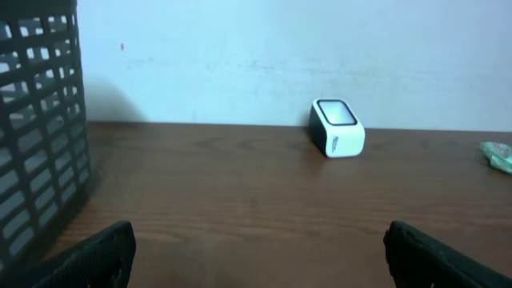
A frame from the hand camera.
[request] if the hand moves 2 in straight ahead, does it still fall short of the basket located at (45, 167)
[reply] Yes
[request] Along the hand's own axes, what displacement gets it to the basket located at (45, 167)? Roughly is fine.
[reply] Move 22 cm left, 6 cm down and 15 cm forward.
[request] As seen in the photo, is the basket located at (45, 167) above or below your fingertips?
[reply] In the photo, the basket located at (45, 167) is above the fingertips.
